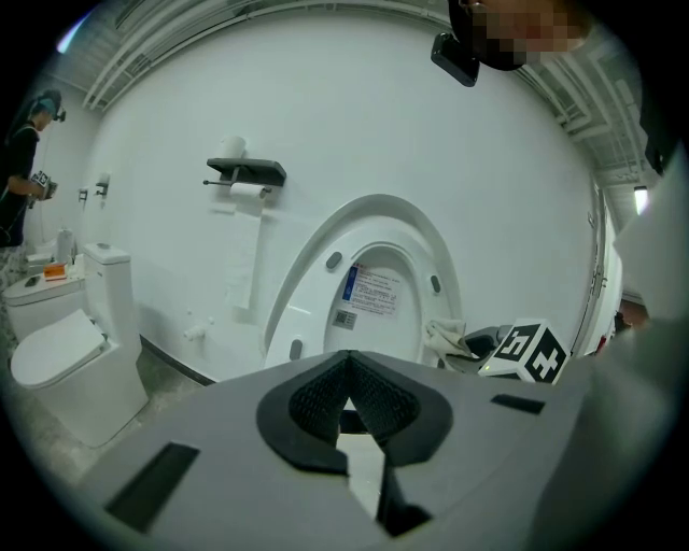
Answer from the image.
Prompt: How far away does the cloth at pixel [444, 336] sit from the point where this was shot? Use a full sentence.
Response: In camera coordinates, the cloth at pixel [444, 336] has a depth of 25.4 centimeters.

Prompt: If I drew a straight line from the spot at pixel [359, 324] to the cloth at pixel [444, 336], how long would it be? Use a full sentence.
Response: The 3D distance between the spot at pixel [359, 324] and the cloth at pixel [444, 336] comes to 18.1 centimeters.

Prompt: How far away does the seat at pixel [320, 293] sit from the point where this was shot? Use a full sentence.
Response: The estimated depth of the seat at pixel [320, 293] from the camera is 29.6 centimeters.

Prompt: Is the spot at pixel [346, 124] nearer to the camera than the spot at pixel [359, 324], or the other way round? Use a full sentence.
Response: Between the spot at pixel [359, 324] and the spot at pixel [346, 124], the one more in the foreground is the spot at pixel [359, 324].

Prompt: Please report the distance between the lens and the spot at pixel [363, 168]. Use a full sentence.
Response: From where the picture was taken, the spot at pixel [363, 168] is about 48.7 centimeters away.

Prompt: Camera-to-spot at pixel [370, 305] range? Use a full sentence.
Response: From where the picture was taken, the spot at pixel [370, 305] is about 36.9 centimeters away.

Prompt: Let me know the depth of the spot at pixel [369, 213]. Use a full sentence.
Response: The spot at pixel [369, 213] lies at roughly 37.8 centimeters from the camera.

Prompt: is the spot at pixel [415, 250] nearer to camera compared to the spot at pixel [300, 316]
Response: nope

